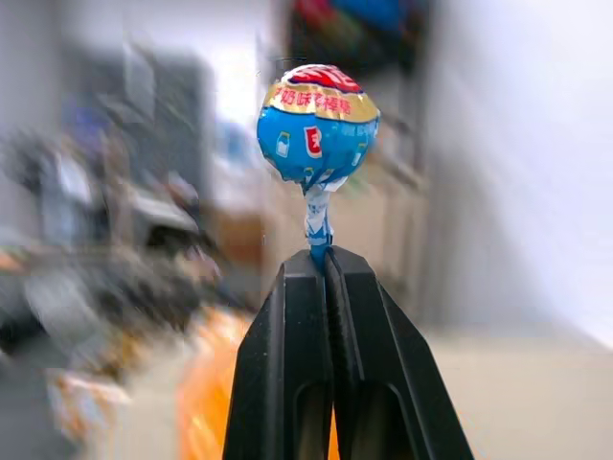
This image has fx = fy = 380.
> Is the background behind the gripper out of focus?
Yes, the background is very blurry.
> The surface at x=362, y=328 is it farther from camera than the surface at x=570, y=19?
No
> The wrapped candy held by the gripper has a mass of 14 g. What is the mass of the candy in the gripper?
14 g
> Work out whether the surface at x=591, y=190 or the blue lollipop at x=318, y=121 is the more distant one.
The surface at x=591, y=190 sits farther back.
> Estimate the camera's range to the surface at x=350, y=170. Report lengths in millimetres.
101 millimeters.
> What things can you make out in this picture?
A wrapped lollipop, black gripper fingers, something bright orange, a pale wall and a blurry cluttered room
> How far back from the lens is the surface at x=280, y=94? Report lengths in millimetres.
103 millimeters, roughly.
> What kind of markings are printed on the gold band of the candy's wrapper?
Red Chinese characters
